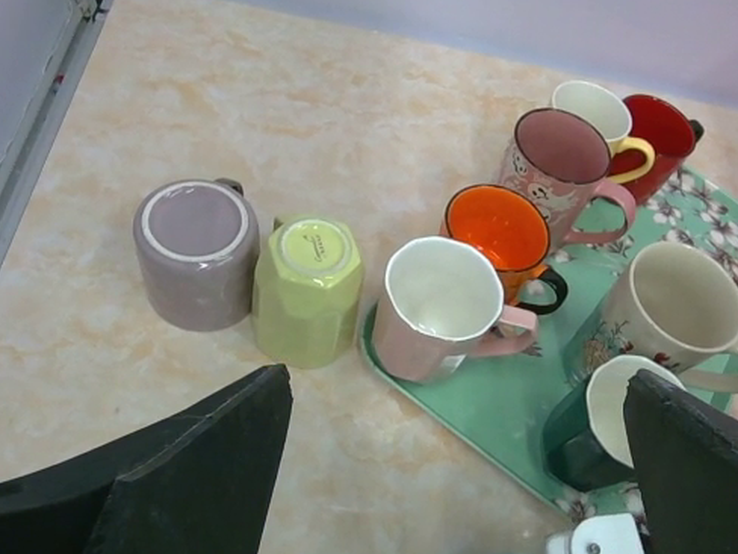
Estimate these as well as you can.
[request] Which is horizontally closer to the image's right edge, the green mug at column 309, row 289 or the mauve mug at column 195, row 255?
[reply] the green mug
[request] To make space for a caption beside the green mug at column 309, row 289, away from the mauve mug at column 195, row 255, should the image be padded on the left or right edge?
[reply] right
